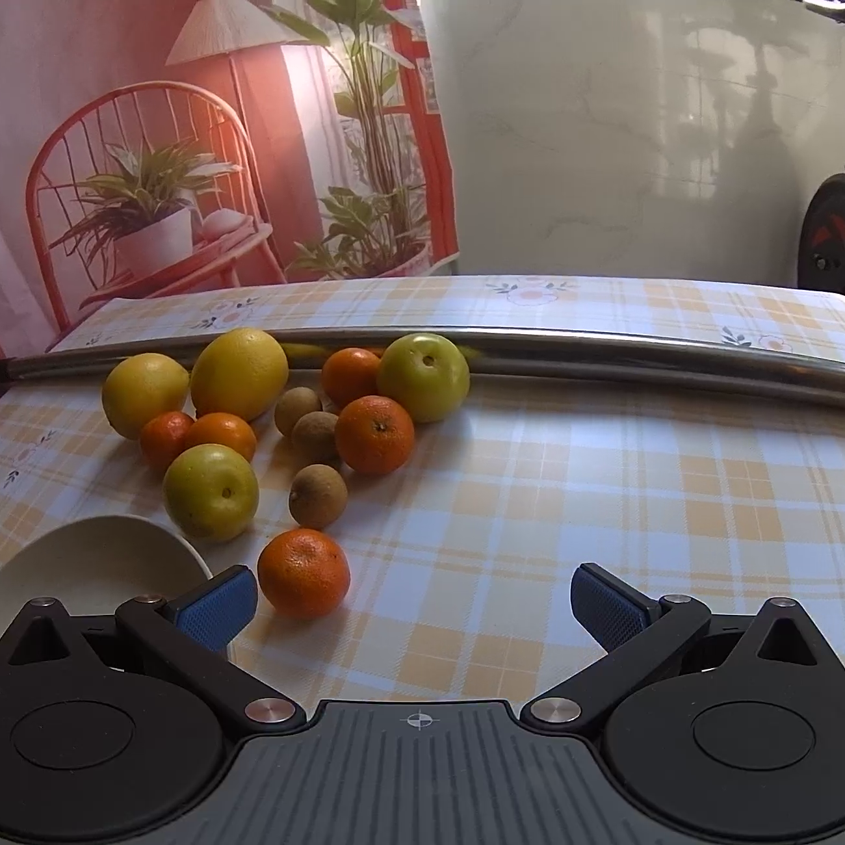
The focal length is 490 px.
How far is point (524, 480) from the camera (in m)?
0.220
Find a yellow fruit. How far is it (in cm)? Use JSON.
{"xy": [239, 374], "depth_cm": 26.1}
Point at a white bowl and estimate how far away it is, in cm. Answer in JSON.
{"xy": [98, 561], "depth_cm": 20.6}
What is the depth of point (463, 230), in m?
1.244
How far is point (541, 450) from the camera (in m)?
0.231
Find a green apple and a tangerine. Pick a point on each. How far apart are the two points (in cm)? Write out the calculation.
Green apple: pixel (423, 371), depth ≈ 23.3 cm
Tangerine: pixel (304, 570), depth ≈ 16.9 cm
Offset in the image plane ≈ 9.3 cm
Depth offset = 23.3 − 16.9 = 6.4 cm
Straight-line distance = √(offset in the image plane² + depth offset²) = √(9.3² + 6.4²) = 11.3 cm
